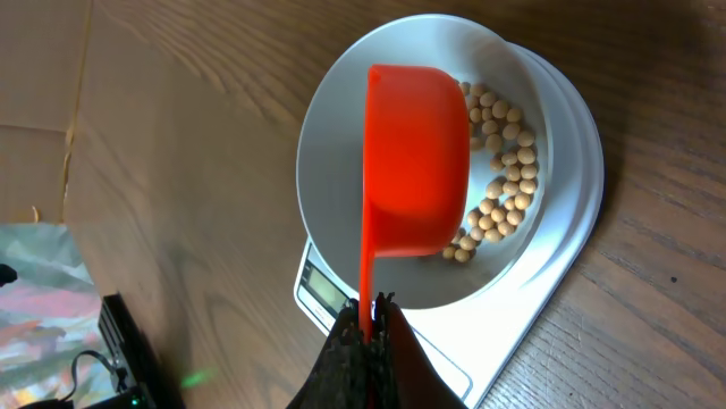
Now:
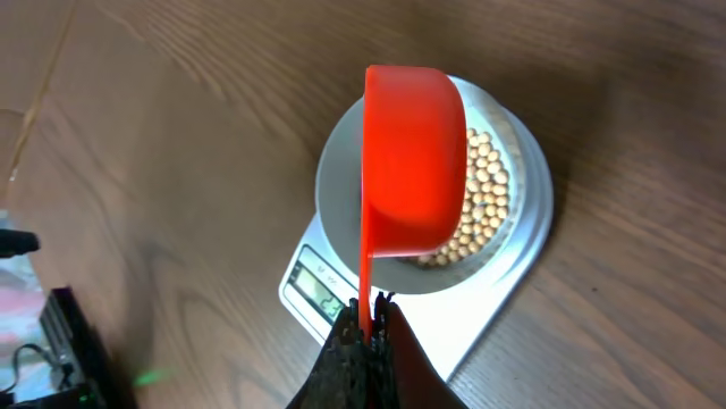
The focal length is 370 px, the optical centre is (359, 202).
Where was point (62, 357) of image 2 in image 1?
[117, 361]
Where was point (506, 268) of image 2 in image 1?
[545, 259]
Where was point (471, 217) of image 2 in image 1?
[490, 198]
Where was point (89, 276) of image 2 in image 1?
[132, 283]
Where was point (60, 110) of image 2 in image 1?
[91, 124]
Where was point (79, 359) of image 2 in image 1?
[130, 364]
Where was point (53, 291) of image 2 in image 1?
[105, 299]
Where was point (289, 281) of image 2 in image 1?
[302, 282]
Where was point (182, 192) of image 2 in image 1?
[197, 193]
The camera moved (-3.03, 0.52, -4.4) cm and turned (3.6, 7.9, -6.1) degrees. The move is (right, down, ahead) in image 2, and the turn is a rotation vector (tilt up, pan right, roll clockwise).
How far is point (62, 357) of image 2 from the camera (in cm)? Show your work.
Same point in image 1: (117, 361)
Lens distortion: small
With the camera's turn undone = (117, 361) rotated by (-3.6, -7.9, 6.1) degrees = (7, 376)
Disparity in x = 7 - 62 = -55 px
Pixels from centre = 7 - 359 = -352 px
Depth = (focal length · move right - pixels from centre · move ahead) / disparity = (370 · (-3.03) - (-352) · (-4.4)) / (-55) = (-1121.1 - 1548.8) / (-55) = -2669.9 / (-55) = 48.5 cm
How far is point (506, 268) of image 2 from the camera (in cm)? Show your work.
Same point in image 1: (545, 259)
Lens distortion: small
With the camera's turn undone = (545, 259) rotated by (-3.6, -7.9, 6.1) degrees = (479, 295)
Disparity in x = 479 - 506 = -27 px
Pixels from centre = 479 - 359 = 120 px
Depth = (focal length · move right - pixels from centre · move ahead) / disparity = (370 · (-3.03) - 120 · (-4.4)) / (-27) = (-1121.1 - (-528)) / (-27) = -593.1 / (-27) = 22.0 cm
